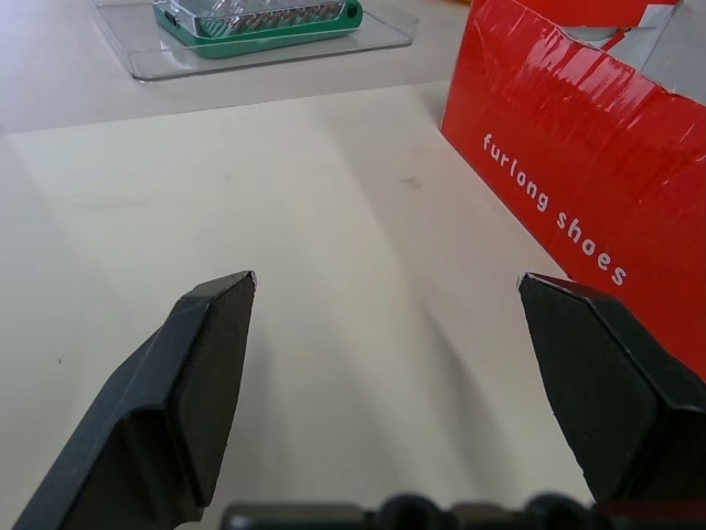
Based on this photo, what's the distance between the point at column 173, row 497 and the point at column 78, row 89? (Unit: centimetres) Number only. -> 27.9
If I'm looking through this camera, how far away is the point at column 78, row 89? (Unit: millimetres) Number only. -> 262
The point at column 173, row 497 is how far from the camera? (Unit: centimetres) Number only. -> 6.6
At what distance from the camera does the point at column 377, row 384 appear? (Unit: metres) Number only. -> 0.140
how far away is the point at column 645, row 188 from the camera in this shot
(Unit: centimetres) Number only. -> 15.1
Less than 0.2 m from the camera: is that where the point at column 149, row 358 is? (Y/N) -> Y
